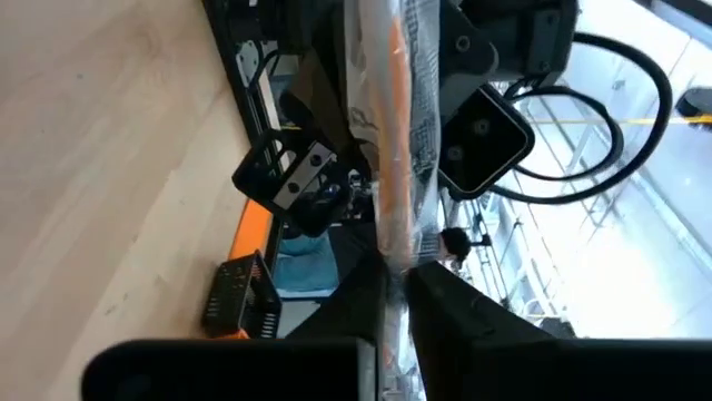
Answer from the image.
Q: Is the spot at pixel (640,218) nearer the camera than the spot at pixel (282,166), or is it the reverse?
A: spot at pixel (282,166)
Q: Checking: how far is the spot at pixel (592,320) from my camera right now in m? No need to be exact. Just the number.
A: 3.5
Q: Depth reading at the spot at pixel (549,305) in m? No need to be exact. Just the number.
A: 4.1
Q: closest to cam between the spot at pixel (671,305) and the spot at pixel (601,280)?
A: spot at pixel (671,305)
Q: Estimate how far from the lens the spot at pixel (634,245) is. Report lengths in m. No need to be exact. Just the number.
A: 3.0
Q: What's the 3D distance the spot at pixel (671,305) to the spot at pixel (282,166) in m? No need to be exact. Just the number.
A: 3.5
